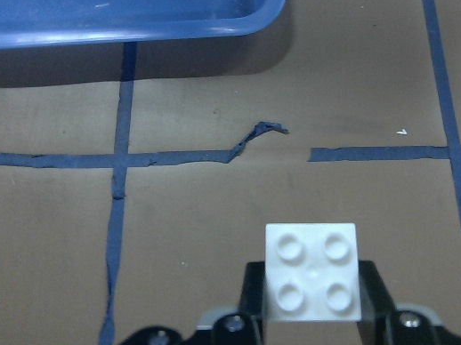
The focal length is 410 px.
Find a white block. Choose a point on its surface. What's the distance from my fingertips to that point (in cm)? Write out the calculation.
Where the fingertips would meet: at (309, 287), depth ≈ 16.0 cm
White block: at (311, 258), depth ≈ 14.3 cm
Forward = object depth − fingertip depth = 14.3 − 16.0 = -1.7 cm
Right of the fingertips ≈ -0.1 cm
Down from the fingertips ≈ -1.6 cm
Distance = √(forward² + right² + down²) = √((-1.7)² + (-0.1)² + (-1.6)²) = 2.3 cm
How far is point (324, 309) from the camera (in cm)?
13.8
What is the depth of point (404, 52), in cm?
32.1
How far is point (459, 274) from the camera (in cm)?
27.2
